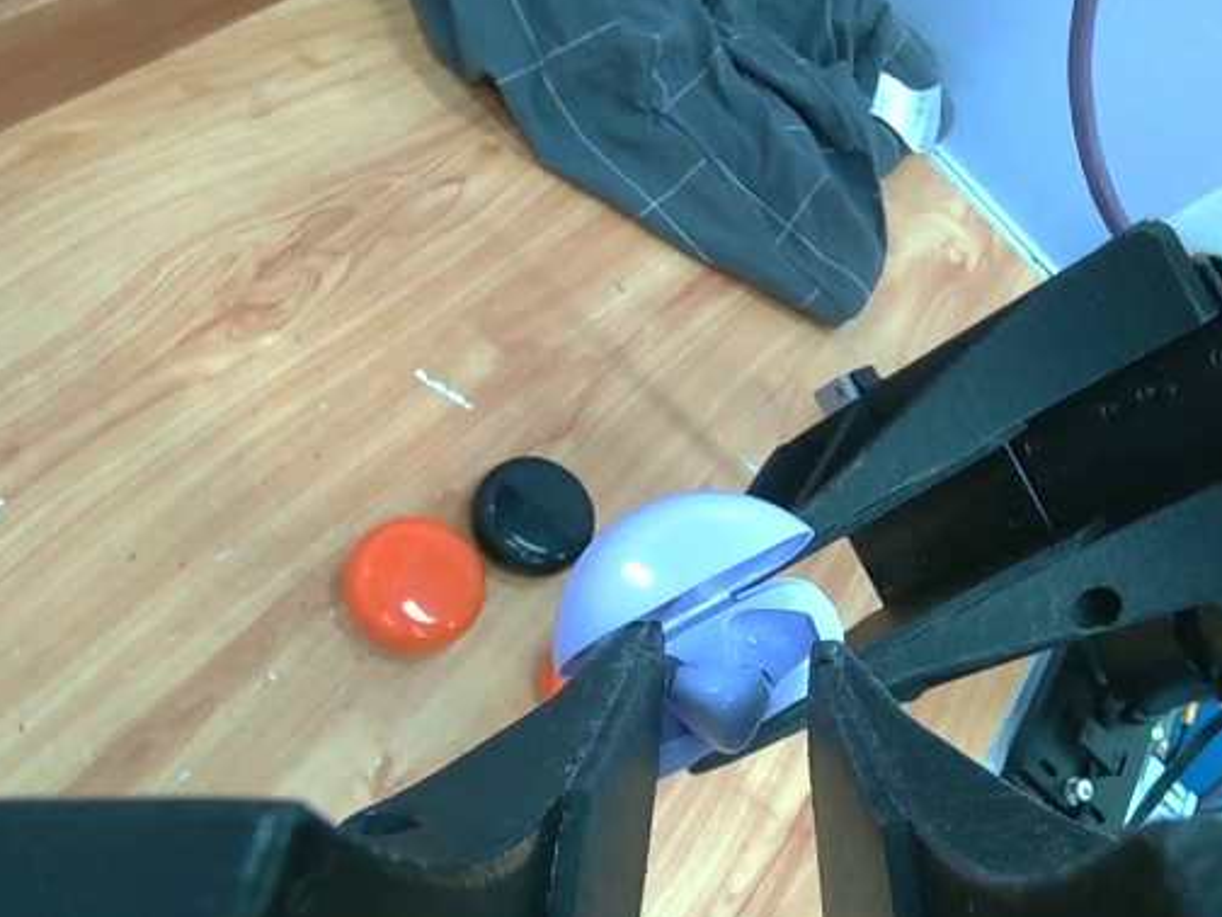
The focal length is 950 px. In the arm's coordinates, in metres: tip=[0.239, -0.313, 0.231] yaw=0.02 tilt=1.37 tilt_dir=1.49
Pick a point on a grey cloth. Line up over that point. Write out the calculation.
Grey cloth: pixel (694, 81)
Spot straight below the gripper: (722, 654)
Error right in the picture ≈ 0.058 m (measured in the arm's xy plane; from this camera angle, the point appears left of the landing spot)
Error up in the picture ≈ 0.371 m
Picture right, in the arm's axes = (cos(yaw), sin(yaw)) = (cos(0.02), sin(0.02)) = (1.000, 0.020)
Picture up, in the arm's axes = (-sin(yaw), cos(yaw)) = (-0.020, 1.000)
Move = error right × picture right + error up × picture up = 0.058 × (1.000, 0.020) + 0.371 × (-0.020, 1.000) = (0.051, 0.372) m
Goal = tip + move = (0.239, -0.313) + (0.051, 0.372) = (0.290, 0.059) m
Distance to move = √(0.051² + 0.372²) = 0.375 m
Lined up to begin with (within 0.02 m)? 0.375 ≥ 0.02, so no
